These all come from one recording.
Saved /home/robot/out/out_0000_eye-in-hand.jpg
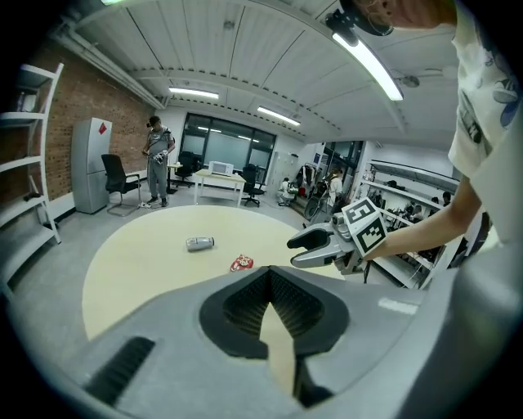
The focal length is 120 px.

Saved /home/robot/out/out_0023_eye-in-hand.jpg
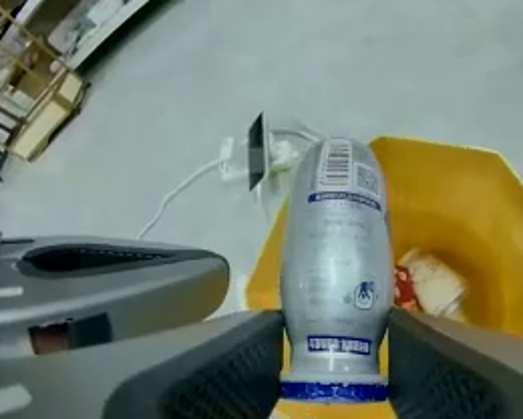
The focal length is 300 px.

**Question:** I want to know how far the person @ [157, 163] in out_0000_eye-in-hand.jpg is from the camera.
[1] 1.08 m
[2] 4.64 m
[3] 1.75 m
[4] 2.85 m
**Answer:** 3

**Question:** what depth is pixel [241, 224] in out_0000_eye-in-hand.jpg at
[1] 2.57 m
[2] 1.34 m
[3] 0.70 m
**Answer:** 3

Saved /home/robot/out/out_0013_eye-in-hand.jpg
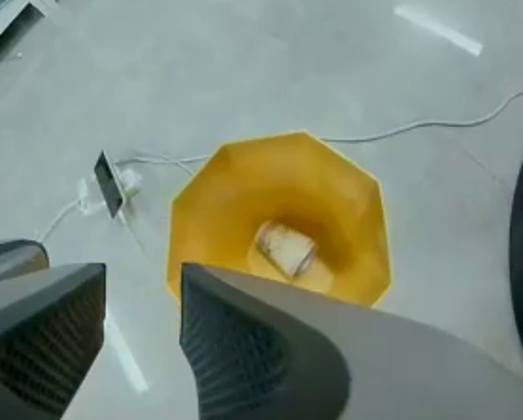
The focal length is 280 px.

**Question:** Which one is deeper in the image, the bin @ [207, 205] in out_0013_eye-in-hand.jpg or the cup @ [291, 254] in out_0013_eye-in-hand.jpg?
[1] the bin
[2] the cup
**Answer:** 2

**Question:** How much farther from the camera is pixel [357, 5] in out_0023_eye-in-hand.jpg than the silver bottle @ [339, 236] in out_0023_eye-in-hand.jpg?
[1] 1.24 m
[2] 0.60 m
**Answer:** 2

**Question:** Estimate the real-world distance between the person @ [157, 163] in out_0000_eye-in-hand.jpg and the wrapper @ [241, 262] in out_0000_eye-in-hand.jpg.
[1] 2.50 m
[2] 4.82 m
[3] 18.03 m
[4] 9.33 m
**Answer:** 1

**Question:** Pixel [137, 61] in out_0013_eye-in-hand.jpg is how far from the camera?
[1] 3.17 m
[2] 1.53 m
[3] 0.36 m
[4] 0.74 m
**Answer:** 4

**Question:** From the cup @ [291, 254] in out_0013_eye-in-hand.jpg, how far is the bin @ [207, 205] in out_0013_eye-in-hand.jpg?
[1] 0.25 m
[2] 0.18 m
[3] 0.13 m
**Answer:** 2

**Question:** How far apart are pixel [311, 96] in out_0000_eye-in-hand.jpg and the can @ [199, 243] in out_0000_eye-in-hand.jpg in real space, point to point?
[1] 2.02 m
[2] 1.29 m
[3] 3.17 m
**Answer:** 3

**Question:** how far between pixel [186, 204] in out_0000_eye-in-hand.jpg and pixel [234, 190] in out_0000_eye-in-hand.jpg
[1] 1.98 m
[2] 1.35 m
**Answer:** 2

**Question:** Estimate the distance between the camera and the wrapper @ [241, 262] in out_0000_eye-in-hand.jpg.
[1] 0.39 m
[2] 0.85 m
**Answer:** 1

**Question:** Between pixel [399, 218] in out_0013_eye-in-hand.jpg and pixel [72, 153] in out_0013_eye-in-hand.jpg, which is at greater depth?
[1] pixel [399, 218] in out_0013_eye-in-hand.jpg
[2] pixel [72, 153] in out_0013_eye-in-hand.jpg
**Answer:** 2

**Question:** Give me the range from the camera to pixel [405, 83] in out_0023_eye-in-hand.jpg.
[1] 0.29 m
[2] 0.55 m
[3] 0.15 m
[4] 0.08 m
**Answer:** 2

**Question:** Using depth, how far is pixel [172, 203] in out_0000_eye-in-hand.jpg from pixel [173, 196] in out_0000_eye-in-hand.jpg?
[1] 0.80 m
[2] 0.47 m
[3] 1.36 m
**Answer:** 2

